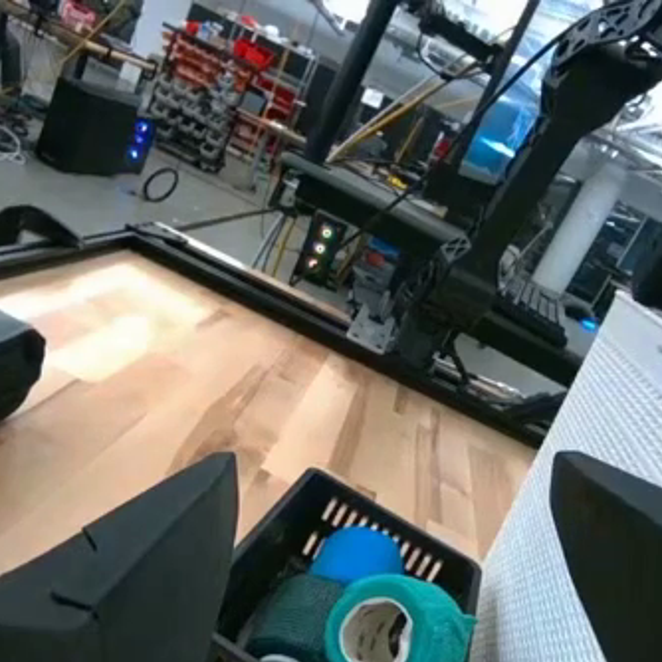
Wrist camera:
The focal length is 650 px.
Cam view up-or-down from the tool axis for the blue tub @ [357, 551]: Down.
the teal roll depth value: 268 millimetres.
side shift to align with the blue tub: 3 millimetres left.
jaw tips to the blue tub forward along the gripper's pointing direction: 183 millimetres.
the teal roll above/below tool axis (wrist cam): 143 millimetres down.
